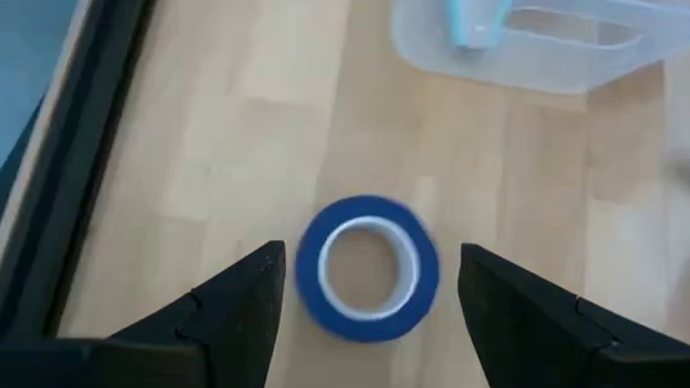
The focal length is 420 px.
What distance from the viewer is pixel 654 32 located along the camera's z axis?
0.19m

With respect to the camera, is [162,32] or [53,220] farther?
[162,32]

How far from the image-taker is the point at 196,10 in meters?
0.21

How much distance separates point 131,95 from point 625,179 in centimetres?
25.5

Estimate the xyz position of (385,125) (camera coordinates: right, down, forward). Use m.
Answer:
(0.020, -0.035, 0.210)

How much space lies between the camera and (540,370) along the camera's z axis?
2.81 inches

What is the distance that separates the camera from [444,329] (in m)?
0.19

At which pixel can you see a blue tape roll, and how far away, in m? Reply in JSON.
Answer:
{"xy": [366, 267], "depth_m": 0.194}

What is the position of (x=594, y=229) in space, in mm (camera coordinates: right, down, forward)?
(127, 18, 215)

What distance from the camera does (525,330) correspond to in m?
0.08

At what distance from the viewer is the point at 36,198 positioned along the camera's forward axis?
164mm

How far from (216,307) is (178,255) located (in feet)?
0.41

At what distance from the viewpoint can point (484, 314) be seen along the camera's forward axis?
0.09m

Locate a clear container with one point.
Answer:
(532, 22)

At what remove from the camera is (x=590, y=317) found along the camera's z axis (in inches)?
2.70

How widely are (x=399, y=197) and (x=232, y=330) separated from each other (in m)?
0.14

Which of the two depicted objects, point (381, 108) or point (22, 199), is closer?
point (22, 199)

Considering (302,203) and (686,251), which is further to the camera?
(686,251)

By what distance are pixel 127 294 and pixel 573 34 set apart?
26.6cm
